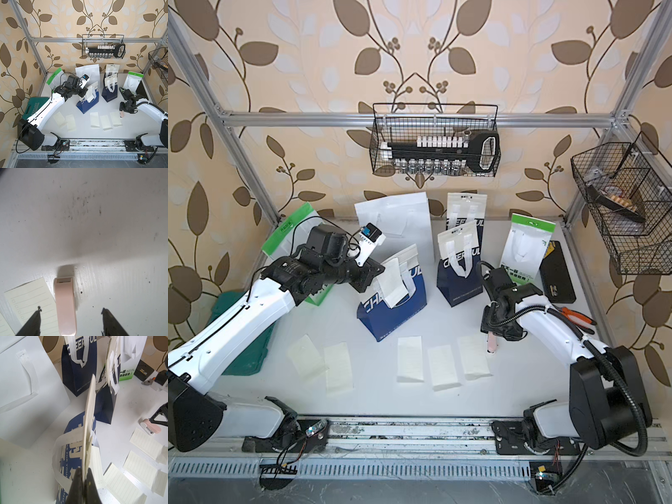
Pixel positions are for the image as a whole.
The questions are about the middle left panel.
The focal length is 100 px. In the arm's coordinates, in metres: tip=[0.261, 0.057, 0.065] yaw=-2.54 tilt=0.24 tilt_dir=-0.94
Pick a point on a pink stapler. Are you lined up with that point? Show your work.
Pink stapler: pixel (65, 308)
Going straight down, the gripper lands at: (70, 297)
Gap right in the image ~ -0.006 m
Gap up in the image ~ -0.014 m
Image right, in the arm's axes = (cos(yaw), sin(yaw)) = (cos(-2.54), sin(-2.54)) = (-0.824, -0.566)
Image up, in the arm's axes = (-sin(yaw), cos(yaw)) = (0.566, -0.824)
Move = gap right * image right + gap up * image up = -0.006 * (-0.824, -0.566) + (-0.014) * (0.566, -0.824) = (-0.003, 0.015) m
New position = tip + move = (0.261, 0.057) + (-0.003, 0.015) = (0.258, 0.072) m
Distance to move = sqrt((-0.003)**2 + 0.015**2) = 0.015 m
Lined up (within 0.02 m)? 0.015 < 0.02, so yes
